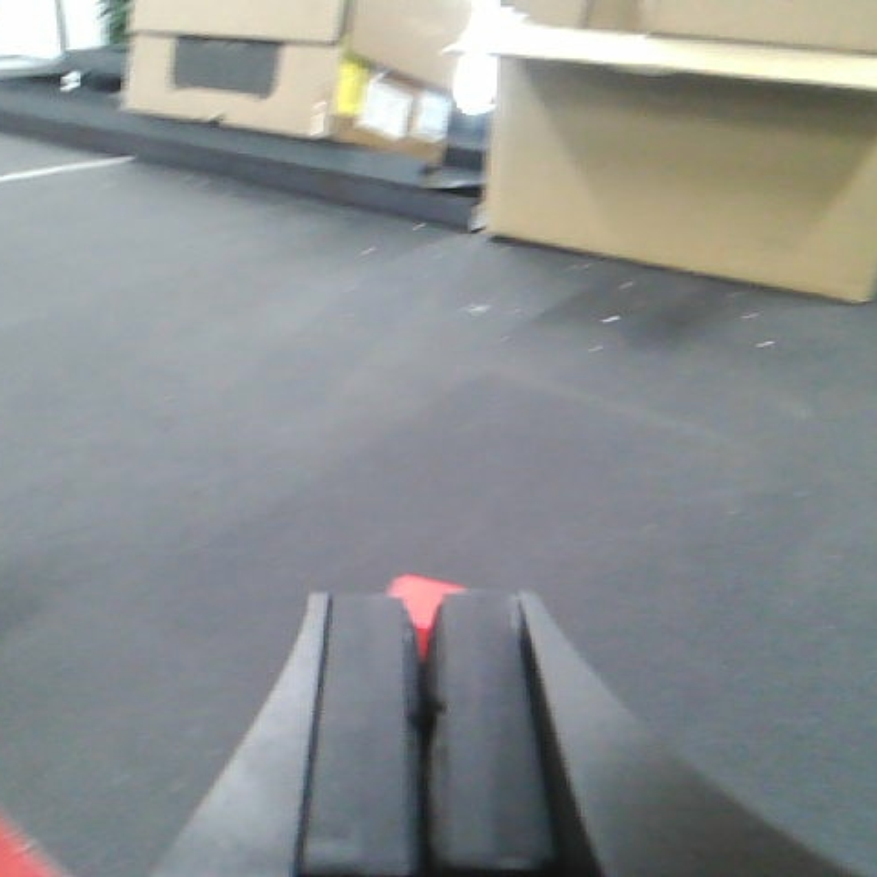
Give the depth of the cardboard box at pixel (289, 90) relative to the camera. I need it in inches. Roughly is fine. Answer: 49 in.
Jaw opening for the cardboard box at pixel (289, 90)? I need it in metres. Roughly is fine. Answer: roughly 0.12 m
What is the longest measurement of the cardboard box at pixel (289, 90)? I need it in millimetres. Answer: Somewhere around 502 mm.
